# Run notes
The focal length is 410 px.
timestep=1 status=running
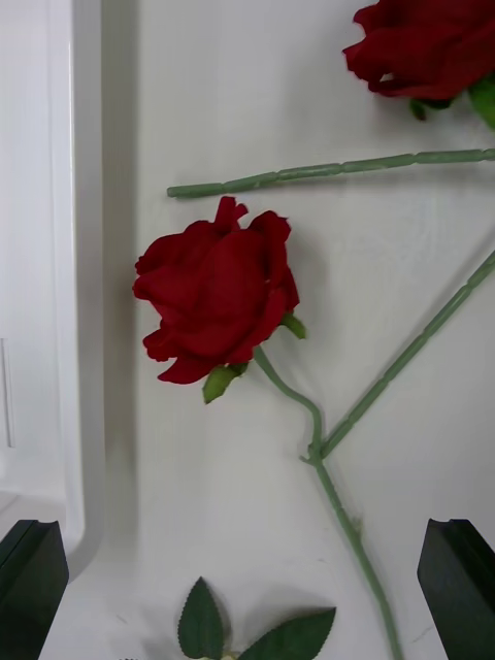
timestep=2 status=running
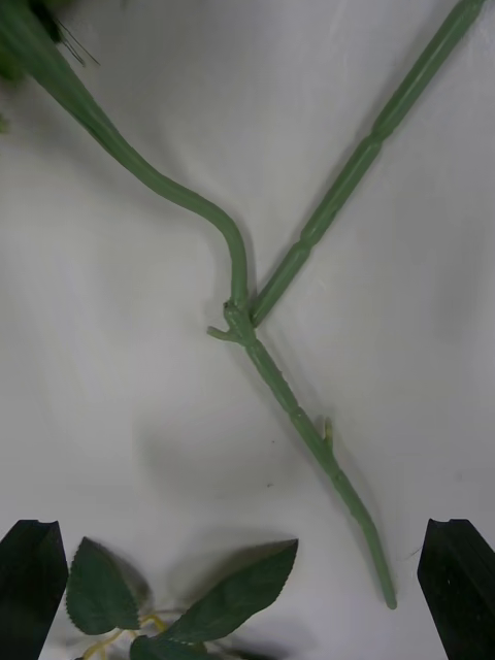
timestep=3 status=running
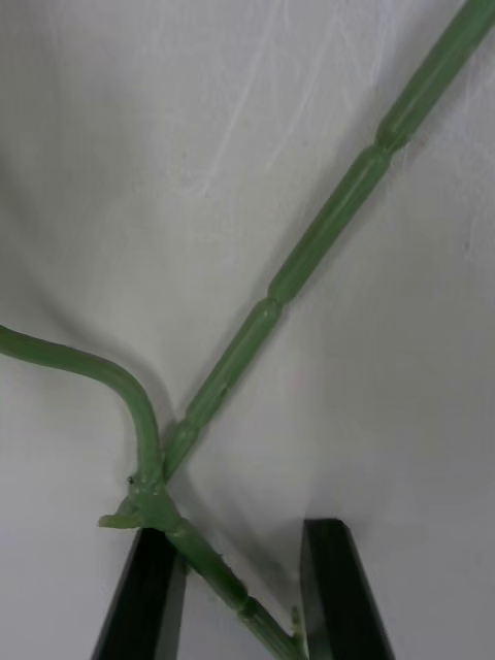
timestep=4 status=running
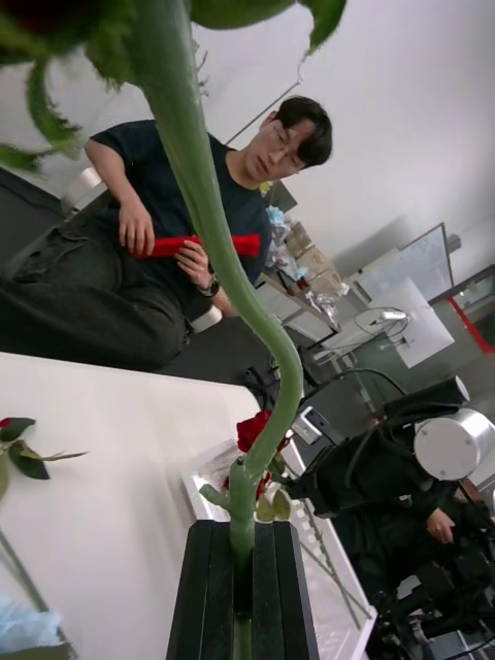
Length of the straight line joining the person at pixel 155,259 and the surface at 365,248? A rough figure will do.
About 3072 mm.
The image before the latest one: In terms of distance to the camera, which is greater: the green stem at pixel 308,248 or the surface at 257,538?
The surface at 257,538 is the farther one.
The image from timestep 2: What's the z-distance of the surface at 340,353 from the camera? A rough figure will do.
131 mm, roughly.
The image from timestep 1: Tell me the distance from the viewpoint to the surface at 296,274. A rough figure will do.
Approximately 226 mm.
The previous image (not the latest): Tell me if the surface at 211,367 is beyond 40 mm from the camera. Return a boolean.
True
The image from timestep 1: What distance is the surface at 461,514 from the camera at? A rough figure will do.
It's roughly 232 mm from the lens.
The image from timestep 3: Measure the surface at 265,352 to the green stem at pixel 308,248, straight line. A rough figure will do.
22 mm or so.
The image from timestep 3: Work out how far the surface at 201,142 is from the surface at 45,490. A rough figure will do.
My estimate is 81 mm.
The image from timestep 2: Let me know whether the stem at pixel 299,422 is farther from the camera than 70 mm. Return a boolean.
True
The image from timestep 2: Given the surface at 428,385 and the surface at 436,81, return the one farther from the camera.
Probably the surface at 428,385.
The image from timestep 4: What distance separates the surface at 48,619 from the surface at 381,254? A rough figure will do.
Somewhere around 4100 mm.
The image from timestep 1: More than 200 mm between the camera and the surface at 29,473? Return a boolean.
True
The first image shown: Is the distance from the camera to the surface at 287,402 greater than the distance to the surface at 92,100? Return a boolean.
True
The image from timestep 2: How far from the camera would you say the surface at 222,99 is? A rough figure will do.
99 mm.
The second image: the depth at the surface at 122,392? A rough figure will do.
About 136 mm.
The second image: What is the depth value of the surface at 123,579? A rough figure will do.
About 172 mm.
